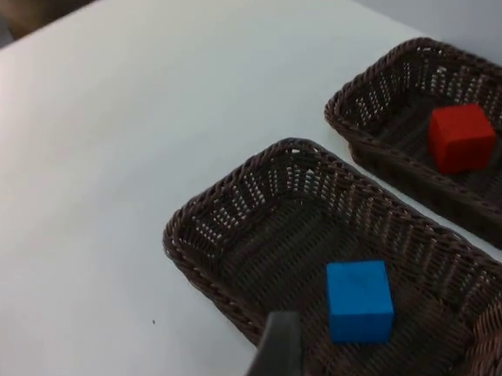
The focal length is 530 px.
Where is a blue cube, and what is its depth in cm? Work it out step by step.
Location: (360, 299)
Endpoints: (358, 261), (362, 343)
Size in pixels = √((362 − 358)² + (343 − 261)²) = 82 px
Physical size ≈ 7.0 cm
Distance from the camera = focal length × physical size / size in pixels = 530 × 7.0 / 82 = 45.2 cm
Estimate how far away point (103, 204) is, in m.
0.594
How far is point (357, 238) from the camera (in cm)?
52.7
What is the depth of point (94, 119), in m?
0.687
